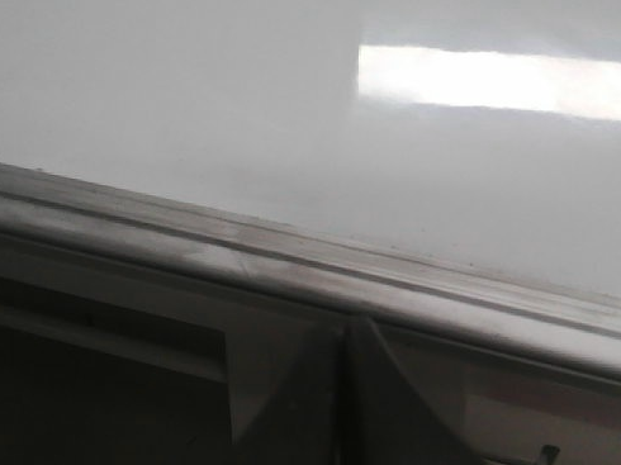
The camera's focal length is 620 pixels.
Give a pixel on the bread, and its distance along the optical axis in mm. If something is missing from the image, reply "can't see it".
can't see it

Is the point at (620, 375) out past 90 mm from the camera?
yep

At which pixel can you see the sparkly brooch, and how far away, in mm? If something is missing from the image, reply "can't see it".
can't see it

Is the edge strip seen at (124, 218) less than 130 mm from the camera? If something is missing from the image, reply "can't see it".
nope

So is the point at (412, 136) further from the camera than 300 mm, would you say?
nope

